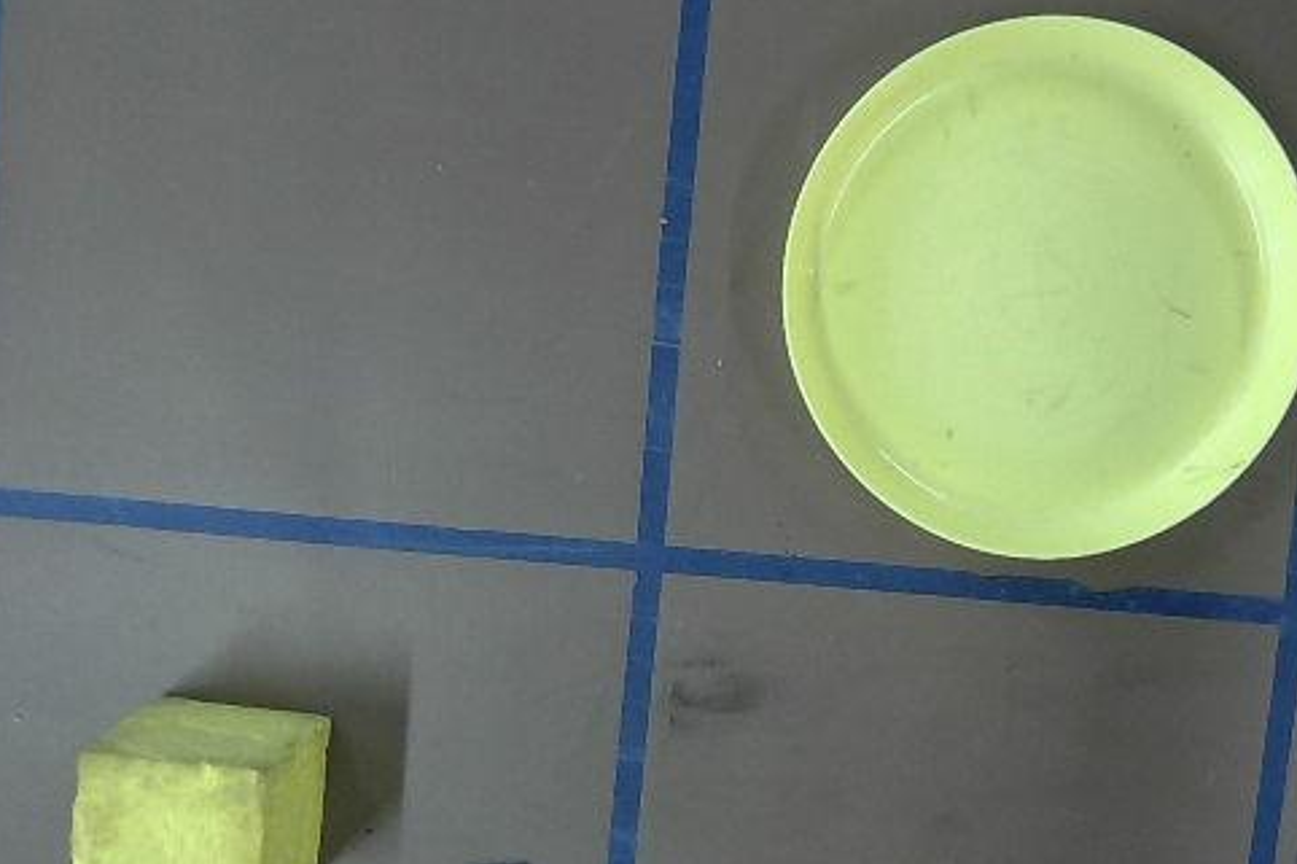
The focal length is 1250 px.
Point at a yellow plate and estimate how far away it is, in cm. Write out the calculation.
Pixel: (1050, 259)
Opposite edges: (1049, 17), (1049, 555)
Apparent size = 555 - 17 = 538 px
True size ≈ 18.6 cm
Depth = focal length × true size / apparent size = 1250 × 18.6 / 538 = 43.2 cm
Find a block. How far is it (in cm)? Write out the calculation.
Pixel: (200, 795)
Opposite edges: (75, 807), (318, 838)
Apparent size = √((318 - 75)² + (838 - 807)²) = 245 px
True size ≈ 7.9 cm
Depth = focal length × true size / apparent size = 1250 × 7.9 / 245 = 40.3 cm
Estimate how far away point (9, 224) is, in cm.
43.1
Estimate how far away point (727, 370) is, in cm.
44.4
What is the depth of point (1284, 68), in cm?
44.1
